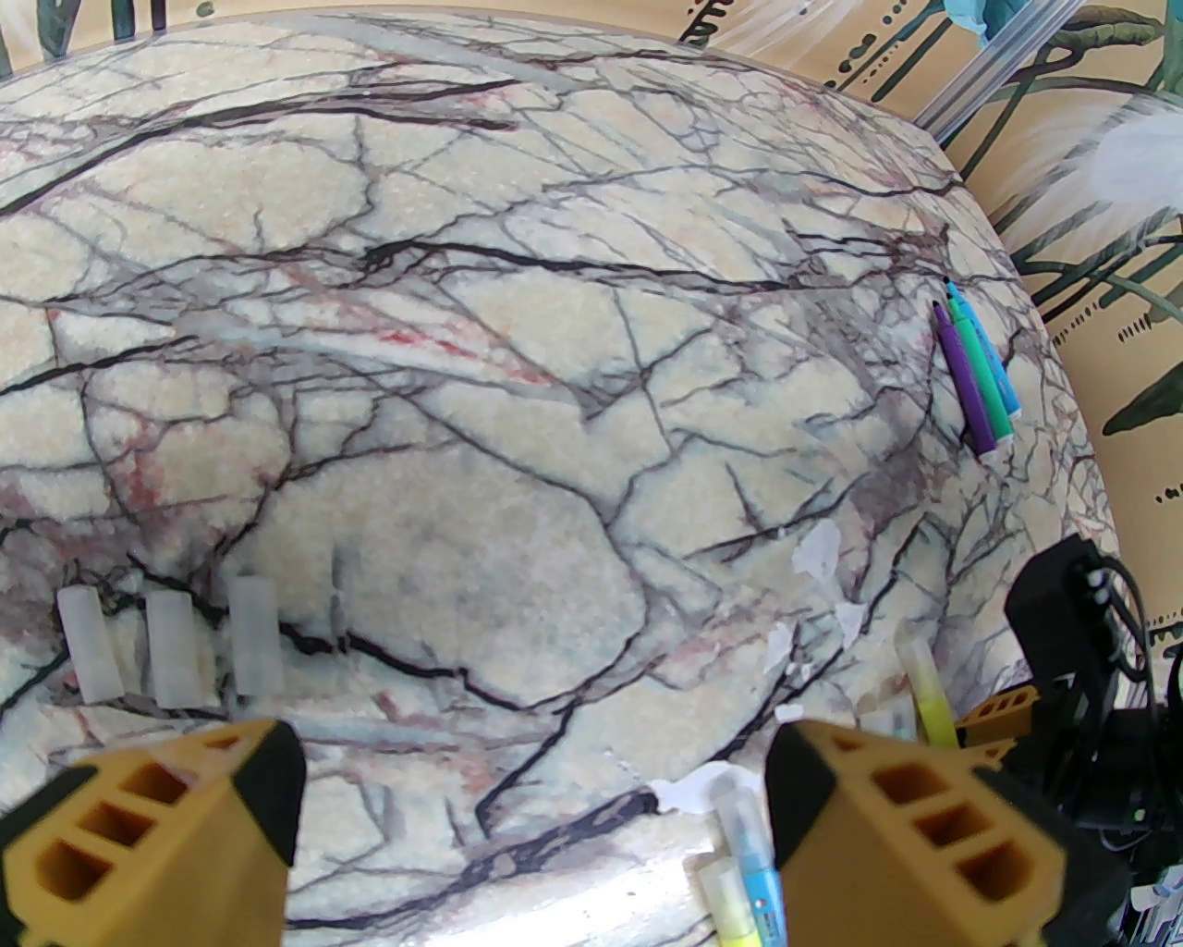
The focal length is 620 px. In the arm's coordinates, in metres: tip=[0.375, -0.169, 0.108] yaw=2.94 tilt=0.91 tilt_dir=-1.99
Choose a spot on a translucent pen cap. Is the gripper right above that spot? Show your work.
Translucent pen cap: pixel (737, 806)
Spot straight below the gripper: (421, 720)
Gap right in the image ≈ 0.115 m
Gap up in the image ≈ -0.041 m
Image right, in the arm's axes = (cos(yaw), sin(yaw)) = (cos(2.94), sin(2.94)) = (-0.980, 0.200)
Image up, in the arm's axes = (-sin(yaw), cos(yaw)) = (-0.200, -0.980)
Move = gap right × image right + gap up × image up = 0.115 × (-0.980, 0.200) + (-0.041) × (-0.200, -0.980) = (-0.105, 0.063) m
Target = tip + move = (0.375, -0.169) + (-0.105, 0.063) = (0.270, -0.106) m
Distance to move = √((-0.105)² + 0.063²) = 0.122 m
Lined up (within 0.02 m)? 0.122 ≥ 0.02, so no
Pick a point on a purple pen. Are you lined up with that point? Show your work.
Purple pen: pixel (950, 343)
Spot straight below the gripper: (421, 720)
Gap right in the image ≈ 0.337 m
Gap up in the image ≈ 0.208 m
Image right, in the arm's axes = (cos(yaw), sin(yaw)) = (cos(2.94), sin(2.94)) = (-0.980, 0.200)
Image up, in the arm's axes = (-sin(yaw), cos(yaw)) = (-0.200, -0.980)
Move = gap right × image right + gap up × image up = 0.337 × (-0.980, 0.200) + 0.208 × (-0.200, -0.980) = (-0.372, -0.136) m
Target = tip + move = (0.375, -0.169) + (-0.372, -0.136) = (0.003, -0.305) m
Distance to move = √((-0.372)² + (-0.136)²) = 0.396 m
Lined up (within 0.02 m)? 0.396 ≥ 0.02, so no
